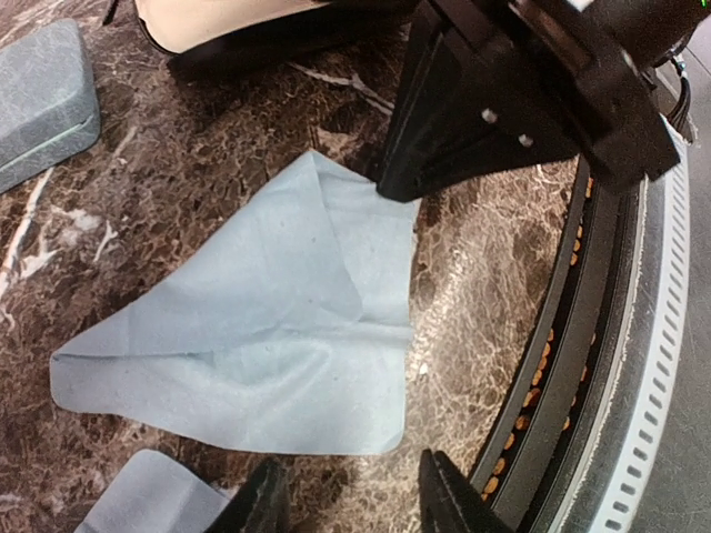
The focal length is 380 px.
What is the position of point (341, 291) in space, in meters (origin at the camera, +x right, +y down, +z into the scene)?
(-0.002, 0.009, 0.146)

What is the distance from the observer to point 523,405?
152 millimetres

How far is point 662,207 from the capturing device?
21.1 centimetres

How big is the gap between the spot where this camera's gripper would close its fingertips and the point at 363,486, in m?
0.047

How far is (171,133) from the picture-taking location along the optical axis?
0.153 metres

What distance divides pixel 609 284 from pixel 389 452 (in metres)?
0.154

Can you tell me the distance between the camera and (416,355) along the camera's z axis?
14.8 centimetres

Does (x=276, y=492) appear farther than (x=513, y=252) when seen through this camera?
No

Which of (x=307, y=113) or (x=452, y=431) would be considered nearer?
(x=452, y=431)

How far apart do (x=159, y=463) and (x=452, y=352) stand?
0.405 feet

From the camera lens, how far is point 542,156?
121mm

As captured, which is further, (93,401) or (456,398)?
(456,398)

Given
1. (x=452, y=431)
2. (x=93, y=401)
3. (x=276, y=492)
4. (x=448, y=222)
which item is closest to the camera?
(x=276, y=492)

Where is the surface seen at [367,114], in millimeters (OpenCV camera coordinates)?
(10, -75, 176)

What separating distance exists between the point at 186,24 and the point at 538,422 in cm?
25.8

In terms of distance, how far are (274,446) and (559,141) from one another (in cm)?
14.7

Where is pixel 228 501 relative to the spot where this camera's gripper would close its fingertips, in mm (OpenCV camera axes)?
(-45, 31, 24)

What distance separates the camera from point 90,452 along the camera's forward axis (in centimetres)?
11.1

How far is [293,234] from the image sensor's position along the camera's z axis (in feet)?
0.477

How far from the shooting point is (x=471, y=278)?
163 mm

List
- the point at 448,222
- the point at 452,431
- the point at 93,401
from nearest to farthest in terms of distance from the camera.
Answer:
the point at 93,401, the point at 452,431, the point at 448,222

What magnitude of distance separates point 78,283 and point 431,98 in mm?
147

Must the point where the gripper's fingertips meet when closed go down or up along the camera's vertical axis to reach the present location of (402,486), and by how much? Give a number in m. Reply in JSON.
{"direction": "down", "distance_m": 0.032}

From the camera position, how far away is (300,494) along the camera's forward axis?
0.407ft

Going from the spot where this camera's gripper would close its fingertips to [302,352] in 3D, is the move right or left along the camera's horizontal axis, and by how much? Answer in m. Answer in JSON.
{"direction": "left", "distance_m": 0.018}

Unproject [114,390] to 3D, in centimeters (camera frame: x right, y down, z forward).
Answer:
(-8.6, 4.5, 11.9)

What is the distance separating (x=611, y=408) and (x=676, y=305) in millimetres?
101
